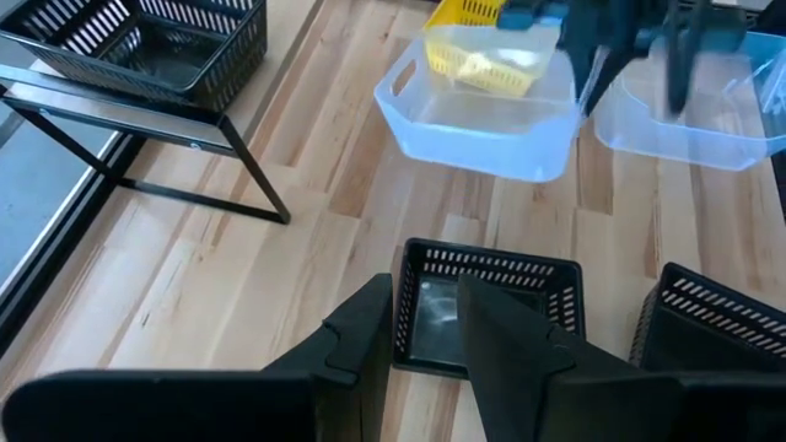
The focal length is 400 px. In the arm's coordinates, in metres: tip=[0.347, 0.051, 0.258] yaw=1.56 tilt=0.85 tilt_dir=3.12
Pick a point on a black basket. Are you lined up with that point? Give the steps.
Black basket: at (435, 316)
Where the gripper would land if it went straight down: (406, 395)
Offset right in the image ≈ 0.028 m
Offset up in the image ≈ 0.069 m
Image right, in the arm's axes = (cos(yaw), sin(yaw)) = (cos(1.56), sin(1.56)) = (0.011, 1.000)
Image up, in the arm's axes = (-sin(yaw), cos(yaw)) = (-1.000, 0.011)
Move = offset right × image right + offset up × image up = 0.028 × (0.011, 1.000) + 0.069 × (-1.000, 0.011) = (-0.069, 0.029) m
Target = tip + move = (0.347, 0.051) + (-0.069, 0.029) = (0.278, 0.080) m
Distance to move = √((-0.069)² + 0.029²) = 0.075 m
Lined up (within 0.02 m)? 0.075 ≥ 0.02, so no
